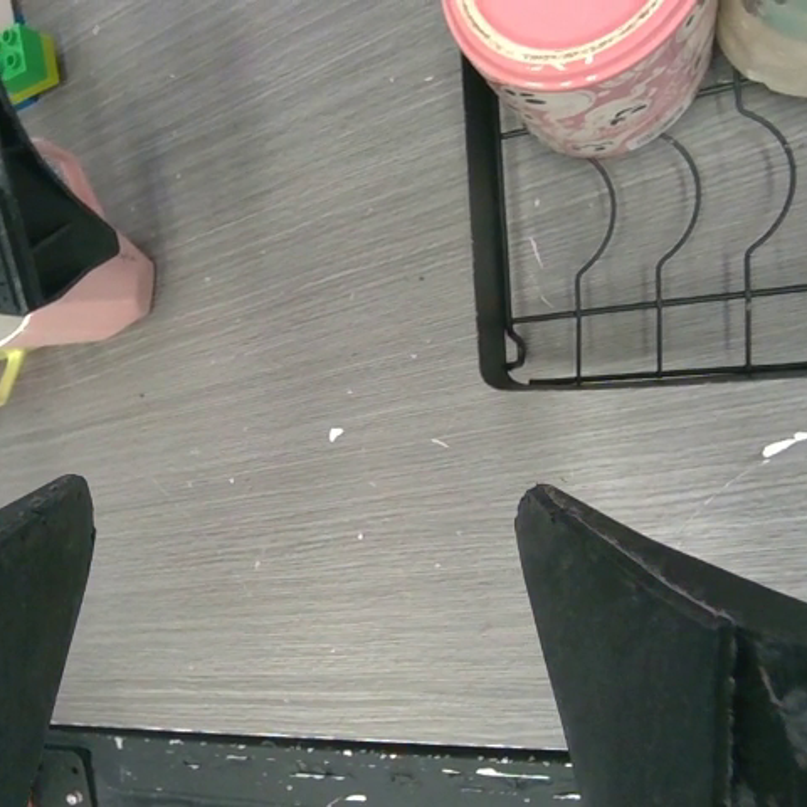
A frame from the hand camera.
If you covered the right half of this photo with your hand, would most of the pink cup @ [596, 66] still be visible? no
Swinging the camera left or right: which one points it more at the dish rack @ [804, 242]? right
